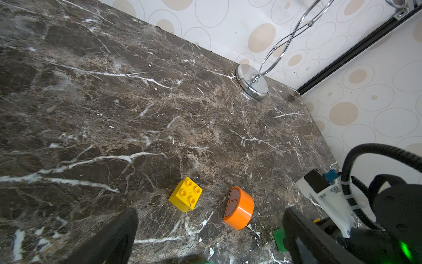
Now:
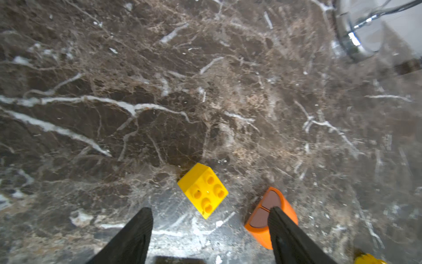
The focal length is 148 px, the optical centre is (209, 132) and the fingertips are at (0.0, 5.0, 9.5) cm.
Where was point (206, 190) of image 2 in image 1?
[188, 190]
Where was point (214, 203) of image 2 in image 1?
[195, 197]
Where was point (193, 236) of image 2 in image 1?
[188, 236]
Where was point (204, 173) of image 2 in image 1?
[185, 181]
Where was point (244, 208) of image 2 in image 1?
[219, 207]
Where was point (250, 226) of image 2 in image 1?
[225, 216]
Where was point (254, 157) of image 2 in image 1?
[215, 170]
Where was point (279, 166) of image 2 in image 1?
[234, 172]
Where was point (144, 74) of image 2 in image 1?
[132, 136]
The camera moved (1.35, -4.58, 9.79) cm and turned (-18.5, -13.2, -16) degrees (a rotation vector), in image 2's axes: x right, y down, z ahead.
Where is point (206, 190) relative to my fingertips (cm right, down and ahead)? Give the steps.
Same point in image 1: (188, 190)
Lens distortion: small
Without the rotation = (188, 190) rotated by (18.5, 13.2, 16) degrees = (215, 137)
Shift in y = 137 - 190 = -53 px
Pixels from centre = 137 - 132 = 5 px
Depth = (focal length × move down - pixels from centre × move ahead) / shift = (148 × (-4.58) - 5 × 9.79) / (-53) = (-677.84 - 48.95) / (-53) = -726.79 / (-53) = 13.7 cm
Right of the camera ≈ -0.2 cm
Down from the camera ≈ 5.0 cm
From the fingertips = (right, down, depth) - fingertips = (-0.2, 5.0, 13.7) - (0.0, 5.0, 9.5) = (-0.2, 0.0, 4.2) cm
If I closed now, would that point be between the fingertips? no
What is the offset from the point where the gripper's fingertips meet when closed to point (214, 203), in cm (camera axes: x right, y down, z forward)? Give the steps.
Same point in image 1: (195, 197)
Lens distortion: small
Without the rotation = (195, 197) rotated by (18.5, 13.2, 16) degrees = (219, 145)
Shift in y = 145 - 203 = -58 px
Pixels from centre = 145 - 132 = 13 px
Depth = (focal length × move down - pixels from centre × move ahead) / shift = (148 × (-4.58) - 13 × 9.79) / (-58) = (-677.84 - 127.27) / (-58) = -805.11 / (-58) = 13.9 cm
Right of the camera ≈ 0.5 cm
Down from the camera ≈ 6.3 cm
From the fingertips = (right, down, depth) - fingertips = (0.5, 6.3, 13.9) - (0.0, 5.0, 9.5) = (0.5, 1.3, 4.4) cm
If I closed now, would that point be between the fingertips? no
